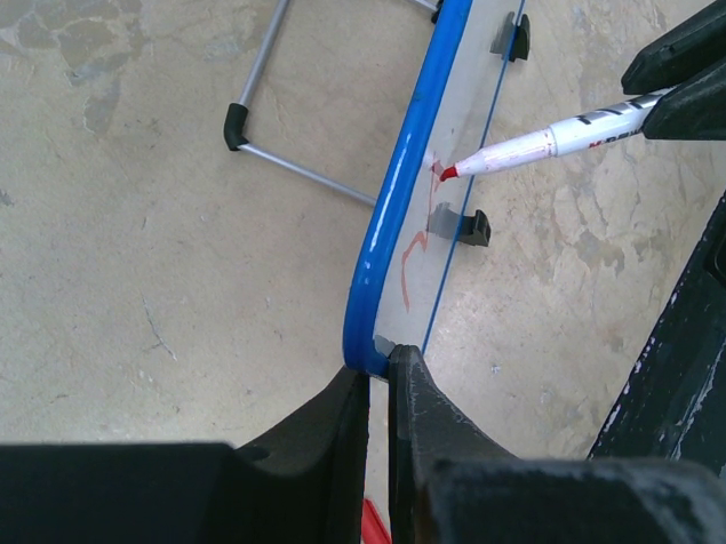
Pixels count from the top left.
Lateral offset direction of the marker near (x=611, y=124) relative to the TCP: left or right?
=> right
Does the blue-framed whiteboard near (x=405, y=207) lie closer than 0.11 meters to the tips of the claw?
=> yes
